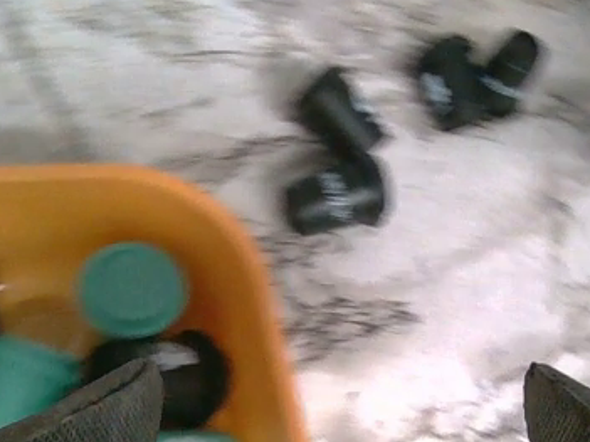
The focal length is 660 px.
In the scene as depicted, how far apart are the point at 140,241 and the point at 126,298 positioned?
0.032 metres

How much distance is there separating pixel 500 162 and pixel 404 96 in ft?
0.207

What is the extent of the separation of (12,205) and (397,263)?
16.8 cm

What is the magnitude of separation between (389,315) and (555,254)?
0.106 metres

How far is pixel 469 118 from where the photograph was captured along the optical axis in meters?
0.342

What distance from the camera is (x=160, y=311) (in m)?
0.228

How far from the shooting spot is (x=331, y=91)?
307 millimetres

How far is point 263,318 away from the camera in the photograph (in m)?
0.213

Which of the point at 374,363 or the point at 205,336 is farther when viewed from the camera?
the point at 374,363

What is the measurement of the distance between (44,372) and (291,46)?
211mm

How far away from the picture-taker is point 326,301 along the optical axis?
0.294 metres

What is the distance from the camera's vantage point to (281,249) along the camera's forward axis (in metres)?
0.300

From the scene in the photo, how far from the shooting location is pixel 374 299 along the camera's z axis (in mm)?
301

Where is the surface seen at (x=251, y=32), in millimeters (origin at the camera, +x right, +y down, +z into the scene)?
(-21, -95, 351)

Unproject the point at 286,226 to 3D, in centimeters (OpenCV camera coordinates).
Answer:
(-0.3, 0.3, 30.6)

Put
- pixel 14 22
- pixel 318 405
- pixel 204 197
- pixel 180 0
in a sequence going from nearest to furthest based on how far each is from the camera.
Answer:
pixel 204 197
pixel 318 405
pixel 14 22
pixel 180 0

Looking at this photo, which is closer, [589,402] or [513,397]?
[589,402]

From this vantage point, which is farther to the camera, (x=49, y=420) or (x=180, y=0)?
(x=180, y=0)

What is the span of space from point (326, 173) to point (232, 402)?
0.352 feet

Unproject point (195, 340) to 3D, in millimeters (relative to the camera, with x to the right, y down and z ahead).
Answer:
(-35, 43, 237)

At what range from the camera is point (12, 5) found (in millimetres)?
322

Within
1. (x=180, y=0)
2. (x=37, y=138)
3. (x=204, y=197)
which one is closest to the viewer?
(x=204, y=197)

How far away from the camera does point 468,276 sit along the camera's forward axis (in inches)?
12.58
